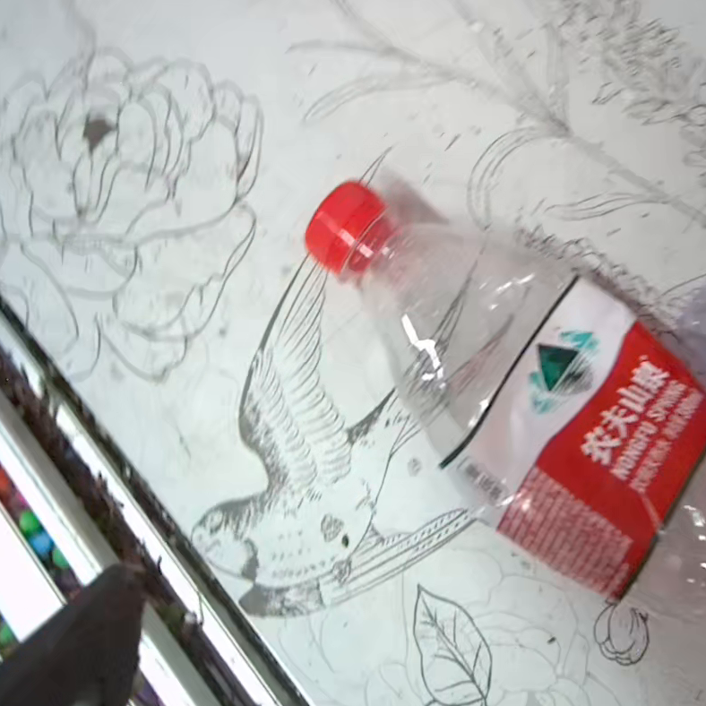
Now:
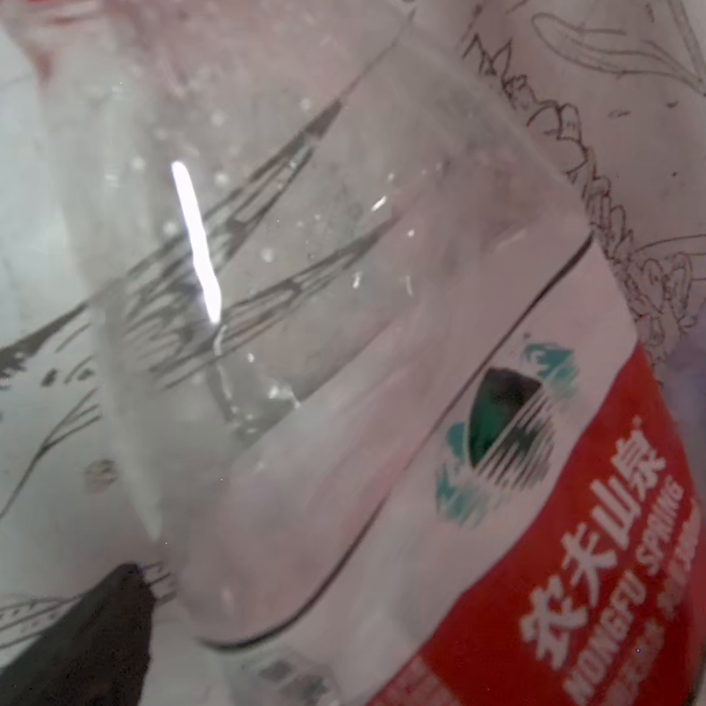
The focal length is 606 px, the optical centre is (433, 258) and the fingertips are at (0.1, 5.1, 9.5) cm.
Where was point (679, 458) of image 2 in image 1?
[684, 373]
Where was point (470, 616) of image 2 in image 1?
[555, 447]
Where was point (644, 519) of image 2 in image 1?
[654, 399]
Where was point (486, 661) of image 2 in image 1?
[566, 464]
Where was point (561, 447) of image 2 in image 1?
[598, 376]
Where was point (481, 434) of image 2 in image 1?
[550, 376]
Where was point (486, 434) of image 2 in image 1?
[553, 376]
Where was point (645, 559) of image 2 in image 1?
[654, 415]
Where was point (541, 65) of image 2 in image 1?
[559, 228]
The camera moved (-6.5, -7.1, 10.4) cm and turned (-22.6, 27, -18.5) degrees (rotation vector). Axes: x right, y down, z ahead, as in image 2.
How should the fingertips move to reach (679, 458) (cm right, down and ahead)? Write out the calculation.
In image 1: (684, 373)
Lens distortion: small
Corrected for the turn = (684, 373) rotated by (22.6, -27, 18.5) degrees = (378, 155)
Disparity in y = 155 - 458 = -303 px
Pixels from centre = 155 - 258 = -103 px
Depth = (focal length * move down - pixels from centre * move ahead) / disparity = (606 * (-7.1) - (-103) * 10.4) / (-303) = (-4302.6 - (-1071.2)) / (-303) = -3231.4 / (-303) = 10.7 cm
Right of the camera ~ 4.4 cm
Down from the camera ~ 3.3 cm
Offset = (right, down, depth) - fingertips = (4.4, 3.3, 10.7) - (0.1, 5.1, 9.5) = (4.3, -1.8, 1.2) cm
Would the fingertips close on that exact spot? no
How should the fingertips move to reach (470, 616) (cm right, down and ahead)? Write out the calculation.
In image 1: (555, 447)
Lens distortion: small
Corrected for the turn = (555, 447) rotated by (22.6, -27, 18.5) degrees = (238, 185)
Disparity in y = 185 - 616 = -431 px
Pixels from centre = 185 - 258 = -73 px
Depth = (focal length * move down - pixels from centre * move ahead) / disparity = (606 * (-7.1) - (-73) * 10.4) / (-431) = (-4302.6 - (-759.2)) / (-431) = -3543.4 / (-431) = 8.2 cm
Right of the camera ~ 0.5 cm
Down from the camera ~ 4.5 cm
Offset = (right, down, depth) - fingertips = (0.5, 4.5, 8.2) - (0.1, 5.1, 9.5) = (0.4, -0.6, -1.3) cm
Would the fingertips close on that exact spot? maybe
